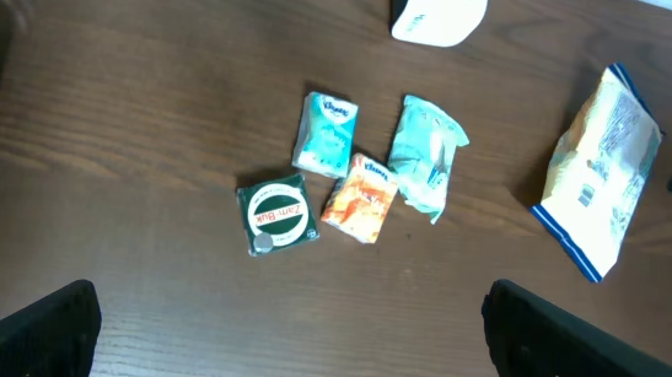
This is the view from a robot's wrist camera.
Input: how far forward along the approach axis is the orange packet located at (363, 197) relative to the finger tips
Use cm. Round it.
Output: About 25cm, forward only.
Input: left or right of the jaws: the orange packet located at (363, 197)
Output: That's right.
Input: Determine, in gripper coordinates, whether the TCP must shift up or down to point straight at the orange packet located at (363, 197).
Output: Move down.
